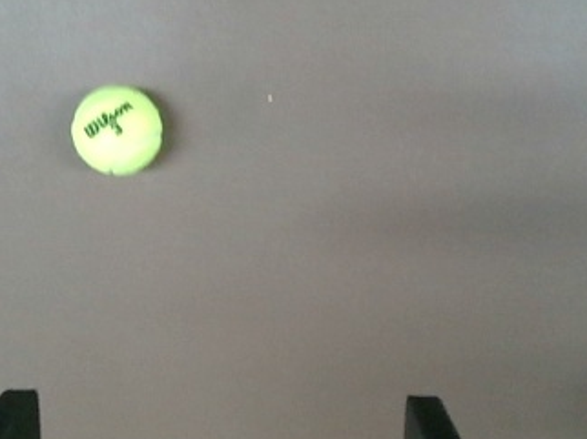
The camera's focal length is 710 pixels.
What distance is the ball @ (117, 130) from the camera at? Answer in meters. around 0.523 m
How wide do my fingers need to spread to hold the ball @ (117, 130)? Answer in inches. around 2.6 in
